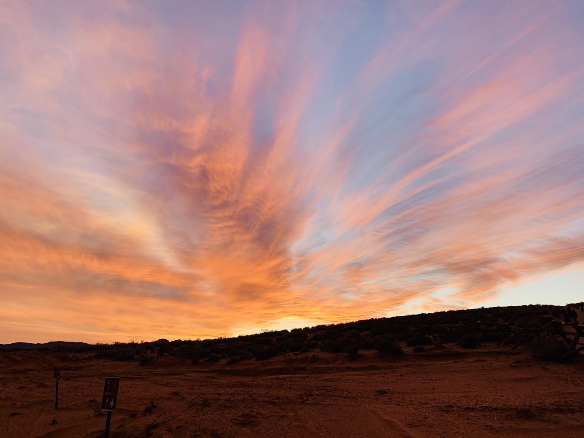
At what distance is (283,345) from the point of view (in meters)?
26.0

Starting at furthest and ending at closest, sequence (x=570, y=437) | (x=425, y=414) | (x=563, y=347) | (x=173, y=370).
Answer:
(x=173, y=370) > (x=563, y=347) > (x=425, y=414) > (x=570, y=437)

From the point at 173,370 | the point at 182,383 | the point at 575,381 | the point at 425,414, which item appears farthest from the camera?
the point at 173,370

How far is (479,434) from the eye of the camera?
767cm

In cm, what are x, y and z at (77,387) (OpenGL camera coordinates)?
(-1082, -851, -1650)

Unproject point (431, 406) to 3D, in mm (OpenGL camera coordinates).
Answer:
(4276, -5749, -10031)

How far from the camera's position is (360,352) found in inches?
797

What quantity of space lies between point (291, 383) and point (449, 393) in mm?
6514

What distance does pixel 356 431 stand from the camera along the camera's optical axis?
8.59 metres

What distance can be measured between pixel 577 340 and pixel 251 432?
45.8 feet

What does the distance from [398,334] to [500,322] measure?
421 inches

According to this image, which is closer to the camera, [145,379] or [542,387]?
[542,387]

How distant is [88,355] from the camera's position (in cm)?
3206

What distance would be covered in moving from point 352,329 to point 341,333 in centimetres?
284

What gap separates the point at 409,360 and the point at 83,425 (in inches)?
584

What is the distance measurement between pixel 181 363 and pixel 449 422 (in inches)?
788

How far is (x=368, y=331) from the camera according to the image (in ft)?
101

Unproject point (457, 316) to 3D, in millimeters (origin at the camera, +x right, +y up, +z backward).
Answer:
(18938, -11092, -37344)

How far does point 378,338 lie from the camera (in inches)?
906

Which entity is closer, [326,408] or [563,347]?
[326,408]

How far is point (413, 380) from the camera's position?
1351 centimetres

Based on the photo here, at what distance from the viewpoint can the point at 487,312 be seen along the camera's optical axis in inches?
1544

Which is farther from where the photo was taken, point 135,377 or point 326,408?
point 135,377
